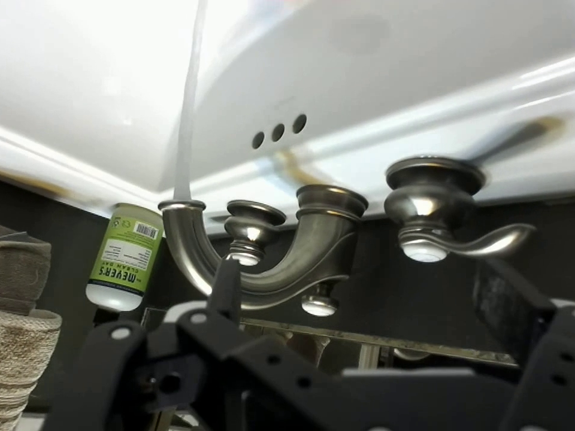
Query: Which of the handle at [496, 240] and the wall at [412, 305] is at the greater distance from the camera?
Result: The wall, by depth.
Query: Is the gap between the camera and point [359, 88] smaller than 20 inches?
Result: yes
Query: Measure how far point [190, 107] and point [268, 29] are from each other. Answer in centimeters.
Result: Straight line: 14.0 centimeters.
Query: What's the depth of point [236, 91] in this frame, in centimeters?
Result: Point [236, 91] sits about 41.7 centimeters away.
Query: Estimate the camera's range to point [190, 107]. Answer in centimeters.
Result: Approximately 30.9 centimeters.
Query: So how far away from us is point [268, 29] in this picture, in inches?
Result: It's roughly 15.7 inches from the lens.
